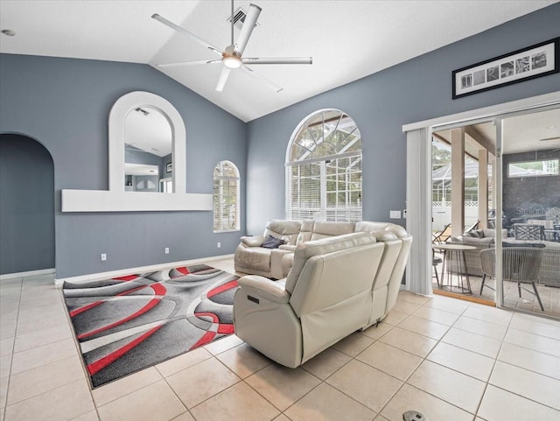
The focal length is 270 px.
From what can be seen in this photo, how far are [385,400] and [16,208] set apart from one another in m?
6.64

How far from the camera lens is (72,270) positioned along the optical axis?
15.0 feet

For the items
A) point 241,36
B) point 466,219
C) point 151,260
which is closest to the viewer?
point 241,36

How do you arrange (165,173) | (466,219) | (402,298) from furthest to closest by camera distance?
(165,173), (466,219), (402,298)

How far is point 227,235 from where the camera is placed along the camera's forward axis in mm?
6641

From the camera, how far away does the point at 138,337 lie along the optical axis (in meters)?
2.65

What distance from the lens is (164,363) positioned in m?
2.21

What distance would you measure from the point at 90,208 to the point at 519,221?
6357mm

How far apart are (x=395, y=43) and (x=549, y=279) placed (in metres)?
3.51

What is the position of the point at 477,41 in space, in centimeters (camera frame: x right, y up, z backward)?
(249, 213, -339)

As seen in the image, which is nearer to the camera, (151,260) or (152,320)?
(152,320)

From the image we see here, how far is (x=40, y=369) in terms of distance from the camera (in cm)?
216

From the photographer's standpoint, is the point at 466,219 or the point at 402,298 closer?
the point at 402,298

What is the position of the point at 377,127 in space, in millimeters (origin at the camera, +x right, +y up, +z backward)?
(1596, 1360, -4402)

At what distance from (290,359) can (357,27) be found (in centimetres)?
395

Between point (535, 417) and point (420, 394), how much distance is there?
62 centimetres

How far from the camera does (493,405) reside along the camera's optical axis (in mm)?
1737

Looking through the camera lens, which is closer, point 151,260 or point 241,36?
point 241,36

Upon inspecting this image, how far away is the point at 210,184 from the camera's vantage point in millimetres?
6297

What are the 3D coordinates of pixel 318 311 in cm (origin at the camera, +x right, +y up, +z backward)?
(29, -76, -204)

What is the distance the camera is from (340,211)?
17.0ft

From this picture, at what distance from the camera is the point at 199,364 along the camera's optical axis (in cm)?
219

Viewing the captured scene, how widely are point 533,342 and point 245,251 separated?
12.8 feet
